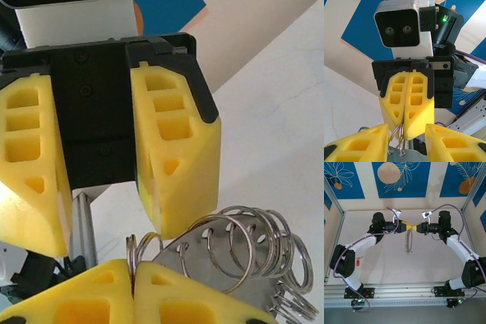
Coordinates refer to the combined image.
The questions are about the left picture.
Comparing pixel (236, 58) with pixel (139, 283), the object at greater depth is pixel (236, 58).
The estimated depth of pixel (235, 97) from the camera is 68.5 centimeters.
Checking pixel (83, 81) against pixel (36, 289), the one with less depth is pixel (83, 81).
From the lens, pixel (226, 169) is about 57.5 centimeters away.
